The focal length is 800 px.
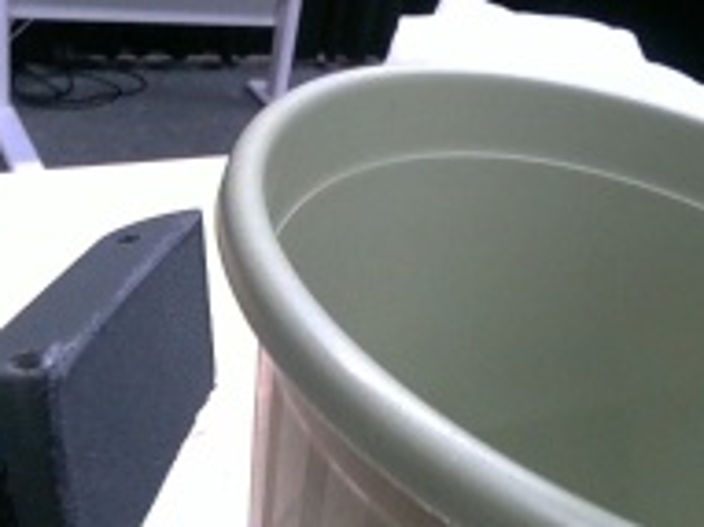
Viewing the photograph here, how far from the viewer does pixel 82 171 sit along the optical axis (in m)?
0.558

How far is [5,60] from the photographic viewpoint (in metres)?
1.895

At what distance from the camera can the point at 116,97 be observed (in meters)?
2.249

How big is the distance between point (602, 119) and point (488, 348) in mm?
77

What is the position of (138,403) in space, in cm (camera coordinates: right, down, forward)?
(-2.1, 1.4, 8.2)

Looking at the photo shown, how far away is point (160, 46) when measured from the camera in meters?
2.498

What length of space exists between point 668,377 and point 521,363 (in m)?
0.044

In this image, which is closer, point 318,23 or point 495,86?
point 495,86

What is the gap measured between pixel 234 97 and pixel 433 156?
226.5 centimetres

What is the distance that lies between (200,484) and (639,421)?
0.197 meters

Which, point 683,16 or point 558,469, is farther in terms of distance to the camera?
point 683,16

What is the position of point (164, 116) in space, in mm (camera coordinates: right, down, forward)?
(-506, -406, 2224)

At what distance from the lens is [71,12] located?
192.2 centimetres

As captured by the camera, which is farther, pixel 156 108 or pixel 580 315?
pixel 156 108

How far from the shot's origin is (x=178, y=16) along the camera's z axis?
204.5 cm

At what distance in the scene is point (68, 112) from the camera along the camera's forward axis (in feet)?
6.969

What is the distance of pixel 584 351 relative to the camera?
9.63 inches

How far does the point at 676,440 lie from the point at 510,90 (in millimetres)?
115

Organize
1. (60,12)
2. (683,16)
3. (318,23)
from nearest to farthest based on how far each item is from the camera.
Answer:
1. (683,16)
2. (60,12)
3. (318,23)

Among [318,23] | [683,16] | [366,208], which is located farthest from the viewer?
[318,23]

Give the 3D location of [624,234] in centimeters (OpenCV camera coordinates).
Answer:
(8.3, -0.9, 23.7)

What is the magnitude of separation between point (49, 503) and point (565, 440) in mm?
203

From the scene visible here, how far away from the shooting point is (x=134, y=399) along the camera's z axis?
0.268 feet
